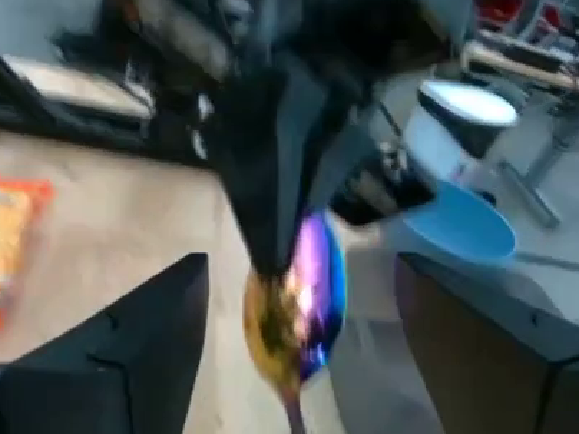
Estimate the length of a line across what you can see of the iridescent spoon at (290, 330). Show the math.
Physical size ≈ 3.3 cm
Edge pixels: (244, 330), (338, 330)
Size in the image = 338 - 244 = 94 px
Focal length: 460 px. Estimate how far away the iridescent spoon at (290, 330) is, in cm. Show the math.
Depth = focal length * physical size / size in the image = 460 * 3.3 / 94 = 16.1 cm
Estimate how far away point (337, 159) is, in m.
0.20
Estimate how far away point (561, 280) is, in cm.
218.6
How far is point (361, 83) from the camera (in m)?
0.21
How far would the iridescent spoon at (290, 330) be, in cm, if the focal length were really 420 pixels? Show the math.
Depth = focal length * physical size / size in the image = 420 * 3.3 / 94 = 14.7 cm
